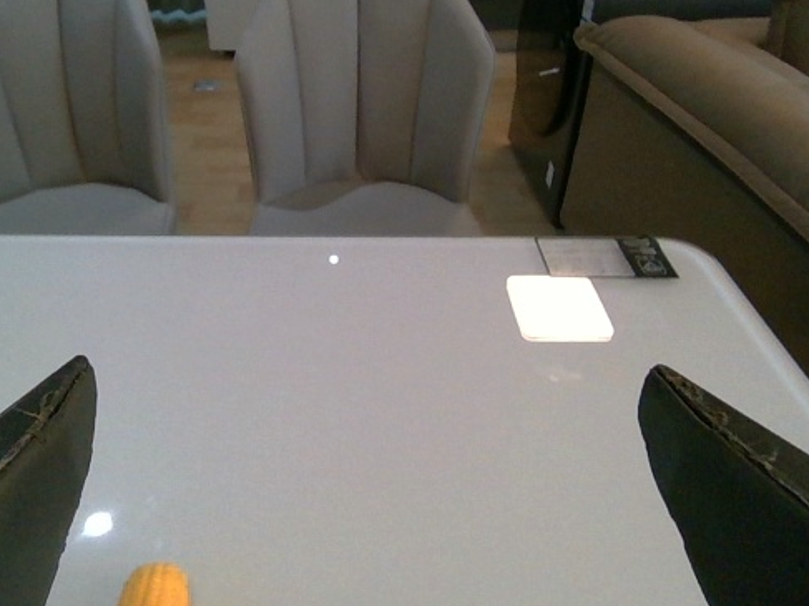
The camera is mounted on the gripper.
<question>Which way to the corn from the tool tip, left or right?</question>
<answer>left</answer>
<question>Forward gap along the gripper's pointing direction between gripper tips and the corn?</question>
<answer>142mm</answer>
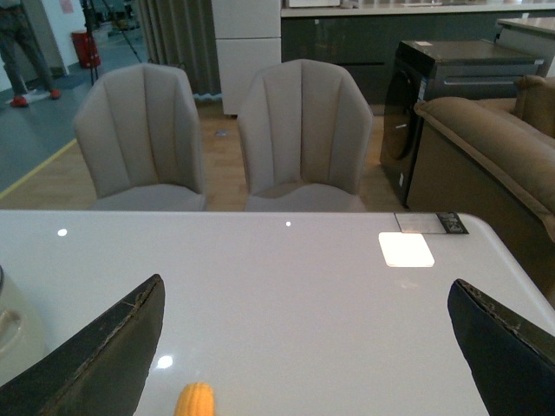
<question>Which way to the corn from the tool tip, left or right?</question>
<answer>left</answer>
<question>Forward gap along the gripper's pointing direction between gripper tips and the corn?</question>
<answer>139mm</answer>
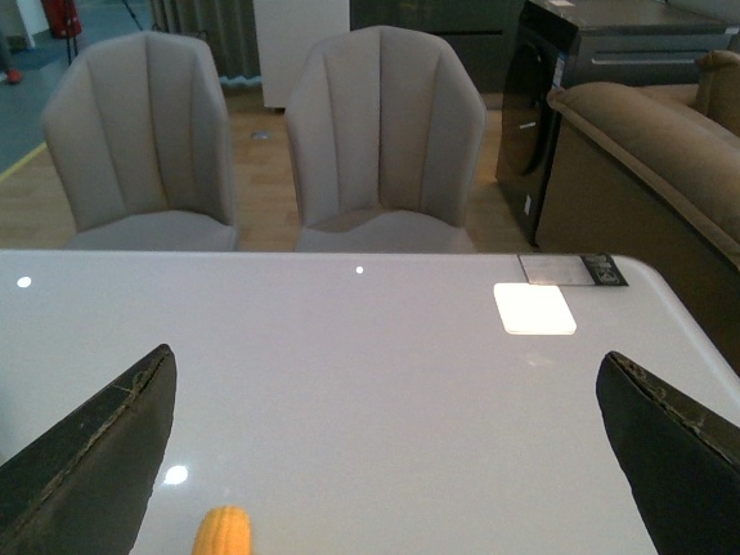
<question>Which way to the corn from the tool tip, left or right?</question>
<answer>left</answer>
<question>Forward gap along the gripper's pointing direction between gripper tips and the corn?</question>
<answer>141mm</answer>
